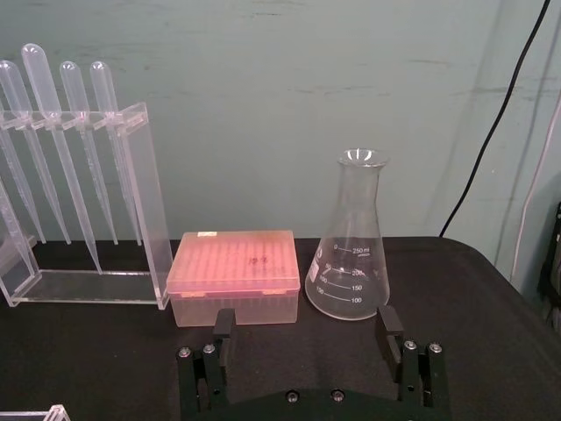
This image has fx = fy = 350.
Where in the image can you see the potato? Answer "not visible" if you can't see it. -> not visible
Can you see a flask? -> Yes
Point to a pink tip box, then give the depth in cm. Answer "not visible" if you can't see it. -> (234, 274), 31.2 cm
